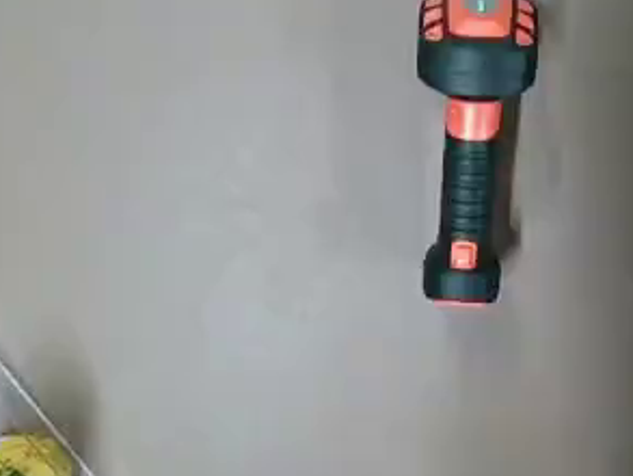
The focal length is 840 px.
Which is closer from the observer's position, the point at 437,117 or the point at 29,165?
the point at 437,117

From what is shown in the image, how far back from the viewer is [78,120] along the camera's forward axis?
0.594 m

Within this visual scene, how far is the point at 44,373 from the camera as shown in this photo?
0.639 metres

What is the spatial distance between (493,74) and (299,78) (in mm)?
153

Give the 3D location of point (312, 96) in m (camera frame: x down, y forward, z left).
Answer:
(-0.094, 0.564, 0.001)

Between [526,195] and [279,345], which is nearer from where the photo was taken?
[526,195]

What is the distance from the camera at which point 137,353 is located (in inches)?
24.58

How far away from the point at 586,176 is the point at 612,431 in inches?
7.30

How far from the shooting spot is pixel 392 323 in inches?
23.13

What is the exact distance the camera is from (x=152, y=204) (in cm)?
59.8

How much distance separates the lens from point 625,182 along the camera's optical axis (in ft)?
1.773

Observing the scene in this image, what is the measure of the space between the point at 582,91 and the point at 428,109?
0.101 meters

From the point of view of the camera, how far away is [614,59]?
1.724 ft

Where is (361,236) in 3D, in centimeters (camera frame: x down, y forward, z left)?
(-0.1, 57.8, -3.3)

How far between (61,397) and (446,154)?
1.126ft

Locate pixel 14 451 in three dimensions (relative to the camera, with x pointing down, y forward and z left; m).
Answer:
(0.150, 0.617, 0.210)

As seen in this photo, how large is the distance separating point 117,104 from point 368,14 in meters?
0.180

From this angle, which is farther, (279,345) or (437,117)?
(279,345)

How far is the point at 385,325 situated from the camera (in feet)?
1.931

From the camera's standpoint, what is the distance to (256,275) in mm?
597

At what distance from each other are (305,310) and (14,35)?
26.9cm
